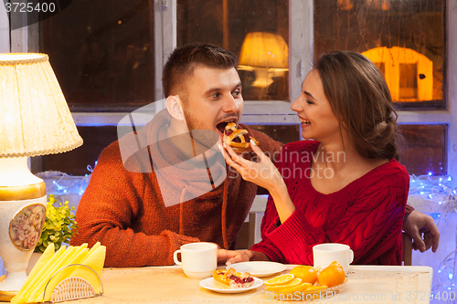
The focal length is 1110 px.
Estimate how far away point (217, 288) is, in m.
2.29
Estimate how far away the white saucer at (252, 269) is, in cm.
243.5
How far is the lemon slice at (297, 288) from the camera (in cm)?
224.5
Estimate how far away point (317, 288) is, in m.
2.25
